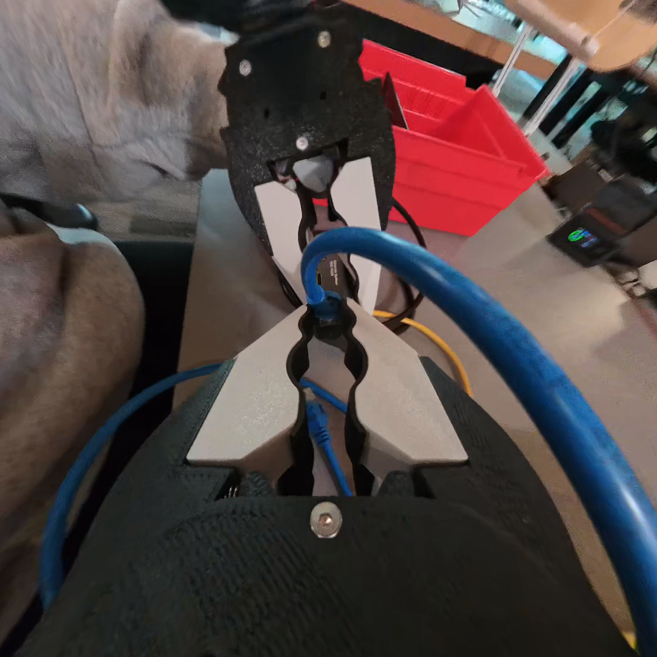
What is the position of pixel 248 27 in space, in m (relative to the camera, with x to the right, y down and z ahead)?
(-0.037, -0.137, 0.126)

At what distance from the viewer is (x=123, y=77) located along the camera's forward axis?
18.5cm

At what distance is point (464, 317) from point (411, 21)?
792mm

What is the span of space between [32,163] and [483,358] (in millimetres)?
438

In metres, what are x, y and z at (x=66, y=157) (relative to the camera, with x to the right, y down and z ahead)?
(-0.213, -0.139, 0.224)

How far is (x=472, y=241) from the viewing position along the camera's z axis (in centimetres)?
37.2

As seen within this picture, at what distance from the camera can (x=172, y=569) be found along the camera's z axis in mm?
44

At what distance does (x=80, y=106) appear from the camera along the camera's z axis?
0.650 ft

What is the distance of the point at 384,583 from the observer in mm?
43

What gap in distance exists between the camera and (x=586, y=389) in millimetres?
288

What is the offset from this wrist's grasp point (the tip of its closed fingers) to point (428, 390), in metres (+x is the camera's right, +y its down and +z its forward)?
(0.030, 0.032, -0.071)

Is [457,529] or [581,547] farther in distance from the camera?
[581,547]

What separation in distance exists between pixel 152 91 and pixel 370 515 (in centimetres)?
28.0

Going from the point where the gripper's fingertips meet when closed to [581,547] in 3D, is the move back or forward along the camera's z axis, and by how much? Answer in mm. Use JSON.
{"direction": "forward", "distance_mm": 51}

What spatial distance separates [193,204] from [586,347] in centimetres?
134.9

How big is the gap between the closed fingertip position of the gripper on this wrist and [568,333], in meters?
0.336

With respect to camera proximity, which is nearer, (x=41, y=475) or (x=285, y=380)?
(x=285, y=380)

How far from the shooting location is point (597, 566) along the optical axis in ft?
0.656

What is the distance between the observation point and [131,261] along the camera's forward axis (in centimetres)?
30.1

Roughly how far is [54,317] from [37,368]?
0.041m

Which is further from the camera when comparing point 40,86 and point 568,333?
point 568,333

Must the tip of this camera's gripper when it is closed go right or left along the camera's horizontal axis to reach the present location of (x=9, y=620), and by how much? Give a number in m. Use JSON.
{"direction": "left", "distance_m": 0.175}

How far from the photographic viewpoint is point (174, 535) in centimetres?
4.8

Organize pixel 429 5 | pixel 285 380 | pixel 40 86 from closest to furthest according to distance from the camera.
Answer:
pixel 285 380 < pixel 40 86 < pixel 429 5

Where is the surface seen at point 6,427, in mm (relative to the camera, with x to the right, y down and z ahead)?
(-178, 55, 152)

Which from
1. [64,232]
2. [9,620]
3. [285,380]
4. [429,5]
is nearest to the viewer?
[285,380]

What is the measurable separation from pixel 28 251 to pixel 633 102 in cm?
236.0
